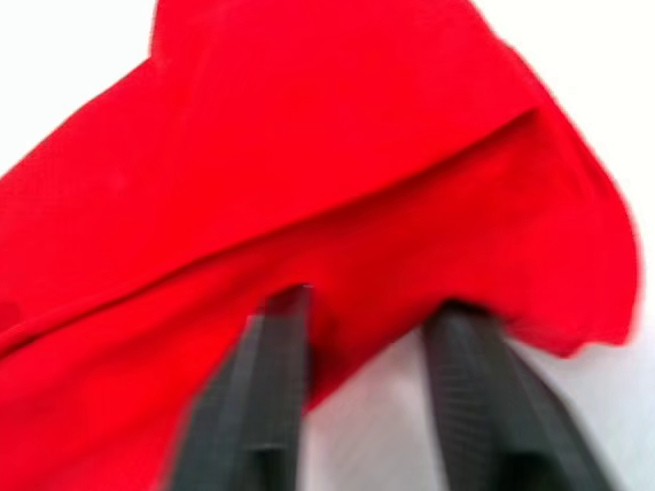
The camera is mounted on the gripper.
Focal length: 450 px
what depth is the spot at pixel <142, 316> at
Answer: It's about 4.7 in away.
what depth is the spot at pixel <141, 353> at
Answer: It's about 4.7 in away.
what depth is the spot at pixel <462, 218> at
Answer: It's about 3.6 in away.
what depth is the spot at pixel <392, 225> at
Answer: It's about 3.7 in away.
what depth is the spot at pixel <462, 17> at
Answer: It's about 3.8 in away.
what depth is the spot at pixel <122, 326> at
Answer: It's about 4.8 in away.
